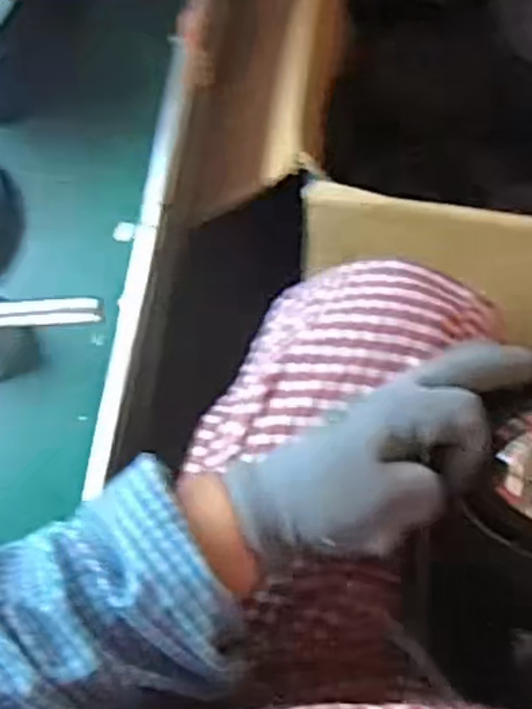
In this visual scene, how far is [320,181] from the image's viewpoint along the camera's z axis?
63.2 centimetres

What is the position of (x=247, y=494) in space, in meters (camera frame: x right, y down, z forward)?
(-0.008, 0.065, 0.369)

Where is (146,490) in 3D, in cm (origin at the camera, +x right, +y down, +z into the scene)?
(-5.2, 6.1, 36.0)

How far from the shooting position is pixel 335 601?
431 mm

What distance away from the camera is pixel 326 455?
1.202ft

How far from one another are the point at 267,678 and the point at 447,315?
228 millimetres

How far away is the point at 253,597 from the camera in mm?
430

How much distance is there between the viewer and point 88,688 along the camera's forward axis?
329mm

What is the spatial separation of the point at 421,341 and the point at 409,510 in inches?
5.23

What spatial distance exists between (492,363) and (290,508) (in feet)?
0.413

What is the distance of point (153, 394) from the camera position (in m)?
0.738

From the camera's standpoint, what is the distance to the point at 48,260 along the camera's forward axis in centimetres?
62.4

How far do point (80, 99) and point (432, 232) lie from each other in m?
0.307

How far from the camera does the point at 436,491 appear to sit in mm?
364

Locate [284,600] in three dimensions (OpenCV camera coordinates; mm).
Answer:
(11, 133, 431)

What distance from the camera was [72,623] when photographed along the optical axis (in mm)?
336

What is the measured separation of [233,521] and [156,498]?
3.7cm
